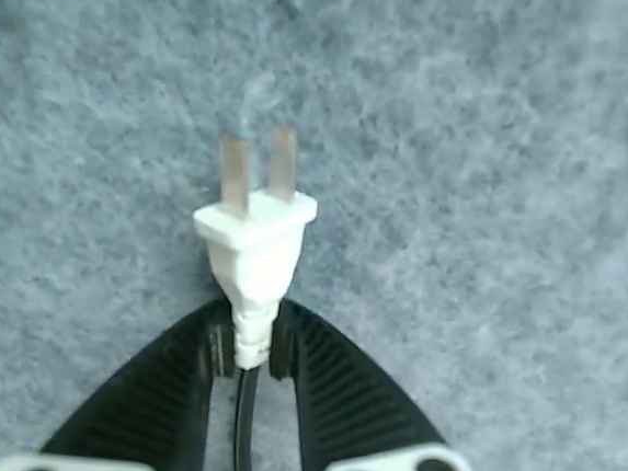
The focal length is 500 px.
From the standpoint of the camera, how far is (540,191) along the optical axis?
4.82 inches

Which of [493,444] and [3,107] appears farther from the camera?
[493,444]

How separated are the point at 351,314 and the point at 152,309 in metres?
0.052

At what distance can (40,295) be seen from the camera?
0.424 feet

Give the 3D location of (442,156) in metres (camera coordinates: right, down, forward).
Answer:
(0.030, -0.019, 0.118)

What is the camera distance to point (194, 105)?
4.50 inches

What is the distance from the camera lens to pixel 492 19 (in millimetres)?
110

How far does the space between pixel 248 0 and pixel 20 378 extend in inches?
4.63

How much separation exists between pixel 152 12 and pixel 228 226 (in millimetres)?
50

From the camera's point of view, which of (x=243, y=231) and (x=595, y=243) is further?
(x=595, y=243)

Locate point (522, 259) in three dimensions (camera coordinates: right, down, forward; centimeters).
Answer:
(5.2, 0.6, 12.8)

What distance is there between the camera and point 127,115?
0.115 metres

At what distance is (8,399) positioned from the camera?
14.0 cm

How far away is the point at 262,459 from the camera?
0.148m

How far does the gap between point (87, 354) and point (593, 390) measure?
0.453ft

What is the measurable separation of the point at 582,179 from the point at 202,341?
0.097 m

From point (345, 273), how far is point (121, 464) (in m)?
0.068

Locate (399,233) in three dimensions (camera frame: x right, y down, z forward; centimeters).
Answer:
(2.1, 0.0, 12.2)

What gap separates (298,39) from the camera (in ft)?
0.362

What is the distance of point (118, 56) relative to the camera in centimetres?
11.0
